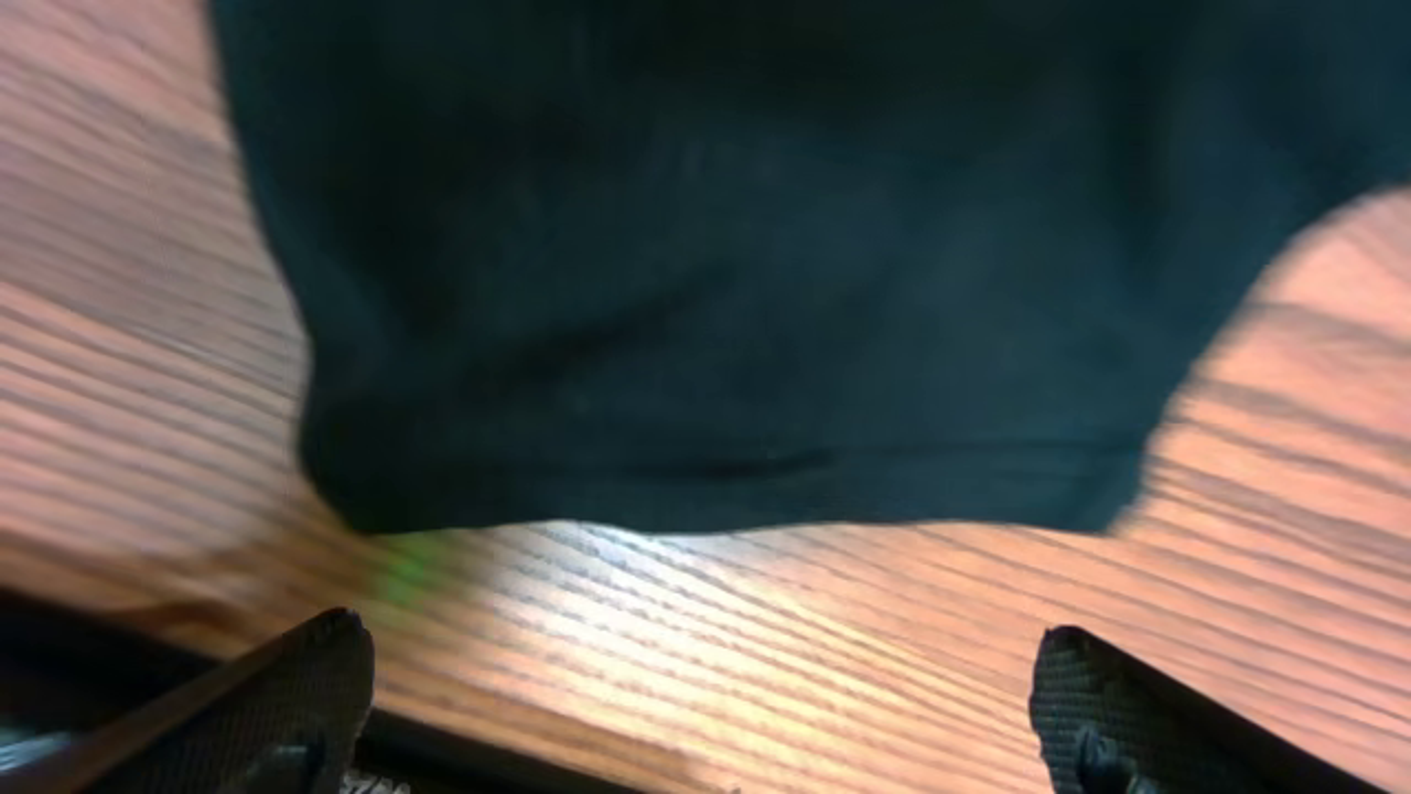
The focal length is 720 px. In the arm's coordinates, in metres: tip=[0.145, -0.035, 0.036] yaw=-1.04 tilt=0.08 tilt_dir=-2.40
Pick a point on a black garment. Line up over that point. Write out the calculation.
Black garment: at (752, 263)
Going straight down, the gripper lands at: (700, 449)
Error right in the picture ≈ 0.009 m
Error up in the picture ≈ 0.037 m
Picture right, in the arm's axes = (cos(yaw), sin(yaw)) = (cos(-1.04), sin(-1.04)) = (0.506, -0.862)
Picture up, in the arm's axes = (-sin(yaw), cos(yaw)) = (0.862, 0.506)
Move = error right × picture right + error up × picture up = 0.009 × (0.506, -0.862) + 0.037 × (0.862, 0.506) = (0.036, 0.011) m
New position = tip + move = (0.145, -0.035) + (0.036, 0.011) = (0.181, -0.024) m
Length of the move = √(0.036² + 0.011²) = 0.038 m
Lined up before the move (within 0.02 m)? 0.038 ≥ 0.02, so no
